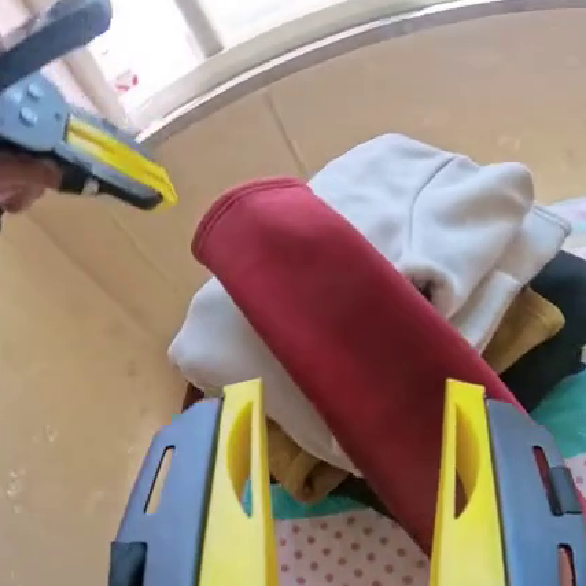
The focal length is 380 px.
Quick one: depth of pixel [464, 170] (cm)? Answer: 25.2cm
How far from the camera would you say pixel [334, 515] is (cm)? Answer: 29.2cm
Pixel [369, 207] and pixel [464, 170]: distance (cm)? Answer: 7.5cm
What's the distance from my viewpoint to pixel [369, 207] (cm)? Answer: 25.1cm
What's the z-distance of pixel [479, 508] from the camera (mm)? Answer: 62mm
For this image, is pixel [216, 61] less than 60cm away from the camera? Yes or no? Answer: No
